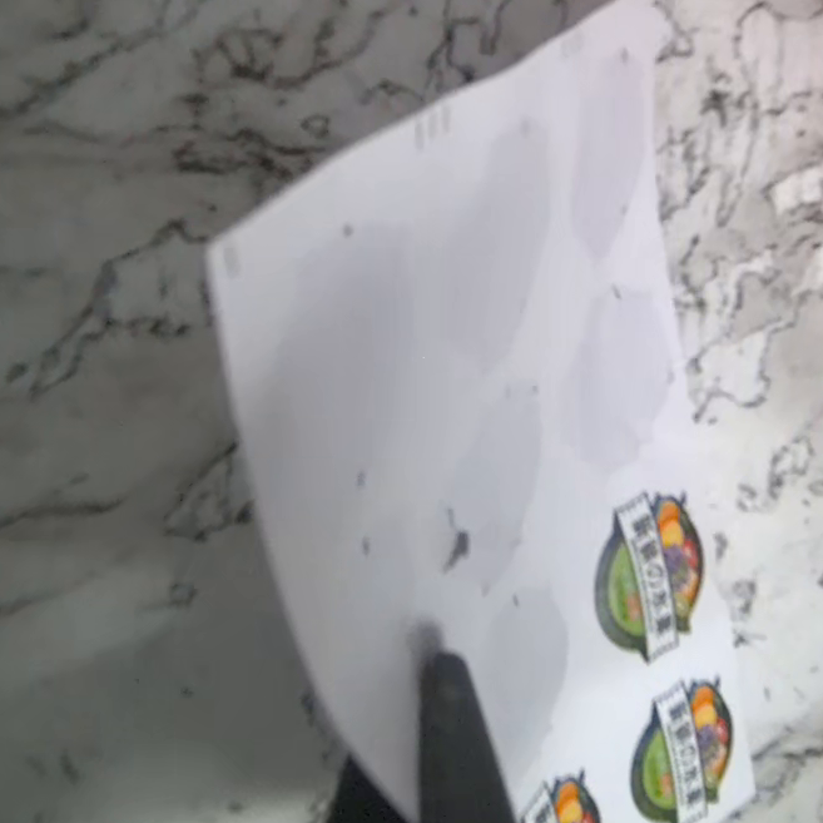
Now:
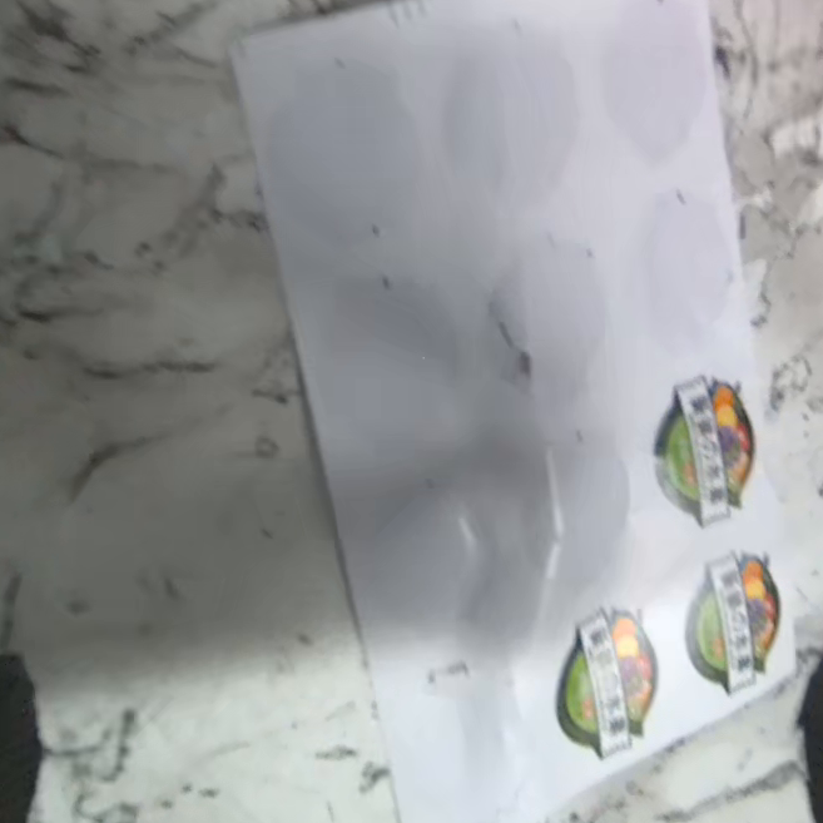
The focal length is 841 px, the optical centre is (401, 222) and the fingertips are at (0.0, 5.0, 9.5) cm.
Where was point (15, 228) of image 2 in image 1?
out of view
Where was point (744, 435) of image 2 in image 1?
[693, 551]
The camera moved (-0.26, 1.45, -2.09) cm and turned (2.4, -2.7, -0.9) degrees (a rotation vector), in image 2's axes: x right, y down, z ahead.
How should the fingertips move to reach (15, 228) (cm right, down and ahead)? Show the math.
Match in image 1: out of view, so can't triangulate
Estimated depth ~ 10.7 cm
Right of the camera = (x - centre x) * depth / focal length = (15 - 401) * 10.7 / 841 = -4.9 cm
Down from the camera = (y - centre y) * depth / focal length = (228 - 222) * 10.7 / 841 = 0.1 cm
Offset = (right, down, depth) - fingertips = (-4.9, 0.1, 10.7) - (0.0, 5.0, 9.5) = (-4.9, -4.9, 1.2) cm
Between the fingers? no
